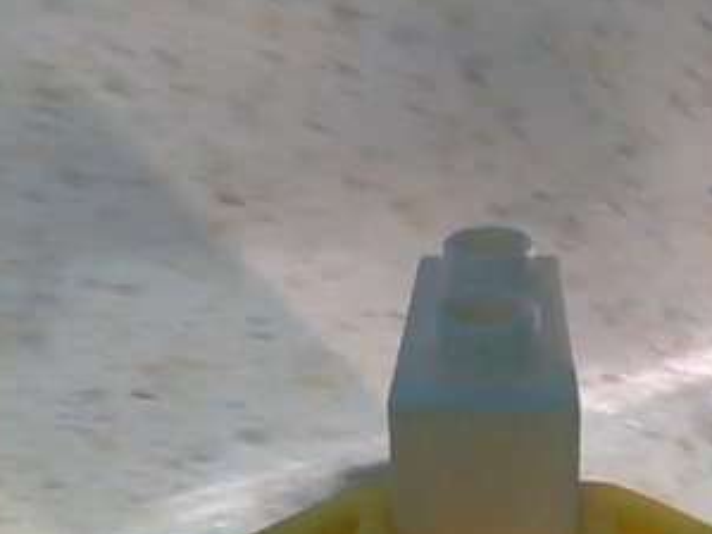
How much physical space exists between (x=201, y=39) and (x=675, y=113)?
0.08 meters

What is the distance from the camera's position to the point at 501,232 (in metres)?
0.10

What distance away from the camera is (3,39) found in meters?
0.17

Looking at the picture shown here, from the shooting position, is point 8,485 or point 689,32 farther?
point 8,485

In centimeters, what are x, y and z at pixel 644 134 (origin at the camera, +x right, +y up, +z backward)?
(4.8, 2.2, -15.1)

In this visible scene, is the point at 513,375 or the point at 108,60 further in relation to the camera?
the point at 108,60

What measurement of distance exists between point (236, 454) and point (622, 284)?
0.08 m

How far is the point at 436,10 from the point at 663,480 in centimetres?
9.2

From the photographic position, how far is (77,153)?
168 millimetres

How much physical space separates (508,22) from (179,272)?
2.85 inches

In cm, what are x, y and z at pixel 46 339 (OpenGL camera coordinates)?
(-5.5, -1.3, -17.9)

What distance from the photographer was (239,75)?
16.0cm

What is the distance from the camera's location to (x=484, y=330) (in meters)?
0.08

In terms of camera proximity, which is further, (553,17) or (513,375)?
(553,17)

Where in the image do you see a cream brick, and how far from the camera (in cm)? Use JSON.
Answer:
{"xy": [479, 387], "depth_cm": 7.8}

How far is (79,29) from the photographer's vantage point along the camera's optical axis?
0.16 meters

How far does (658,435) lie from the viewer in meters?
0.16

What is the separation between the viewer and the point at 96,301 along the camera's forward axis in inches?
6.89
